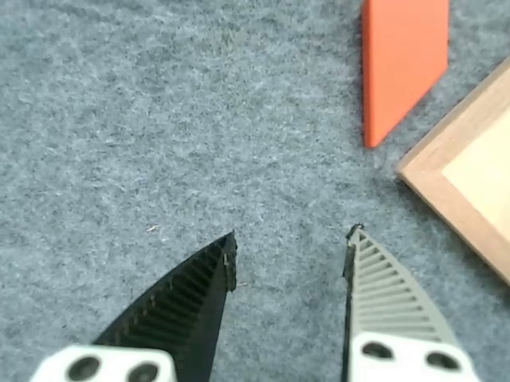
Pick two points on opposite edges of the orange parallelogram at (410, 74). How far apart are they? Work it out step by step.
Actual size ≈ 2.5 cm
Opposite edges: (362, 74), (443, 74)
Size in pixels = 443 - 362 = 81 px
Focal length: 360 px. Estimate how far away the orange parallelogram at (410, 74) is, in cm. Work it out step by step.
Distance from the camera = focal length * actual size / size in pixels = 360 * 2.5 / 81 = 11.1 cm
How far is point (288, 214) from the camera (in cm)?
13.7
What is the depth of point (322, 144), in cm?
13.1
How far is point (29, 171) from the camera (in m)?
0.138
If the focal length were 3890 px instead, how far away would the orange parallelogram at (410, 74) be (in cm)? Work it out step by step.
Distance from the camera = focal length * actual size / size in pixels = 3890 * 2.5 / 81 = 120.1 cm
